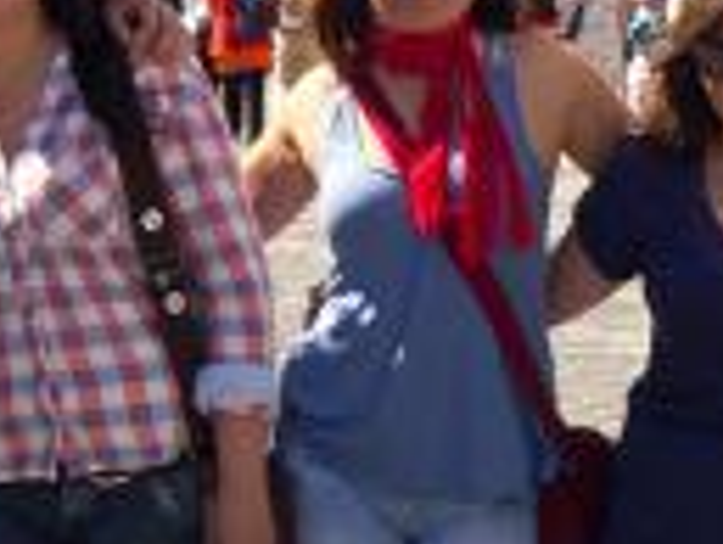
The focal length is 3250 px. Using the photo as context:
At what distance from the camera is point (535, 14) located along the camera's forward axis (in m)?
4.46

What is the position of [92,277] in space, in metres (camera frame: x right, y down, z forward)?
(-0.33, 0.01, 4.03)

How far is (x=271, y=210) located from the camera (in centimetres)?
458

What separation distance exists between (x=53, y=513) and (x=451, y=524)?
509mm

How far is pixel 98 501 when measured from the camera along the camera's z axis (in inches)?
160

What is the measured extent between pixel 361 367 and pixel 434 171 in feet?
0.89

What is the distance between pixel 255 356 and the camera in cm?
407

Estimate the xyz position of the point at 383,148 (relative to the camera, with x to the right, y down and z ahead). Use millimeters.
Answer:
(29, -159, 4194)

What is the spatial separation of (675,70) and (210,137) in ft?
1.97

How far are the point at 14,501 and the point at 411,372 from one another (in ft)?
1.73

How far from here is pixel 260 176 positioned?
4550mm

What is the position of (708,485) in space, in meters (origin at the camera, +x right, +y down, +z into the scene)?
(0.44, 0.27, 4.09)

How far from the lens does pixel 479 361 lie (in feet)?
13.6

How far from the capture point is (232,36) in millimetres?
25611

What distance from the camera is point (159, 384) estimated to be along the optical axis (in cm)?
403

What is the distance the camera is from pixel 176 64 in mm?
4134

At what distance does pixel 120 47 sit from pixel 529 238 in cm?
58

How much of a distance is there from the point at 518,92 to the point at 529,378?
0.38m
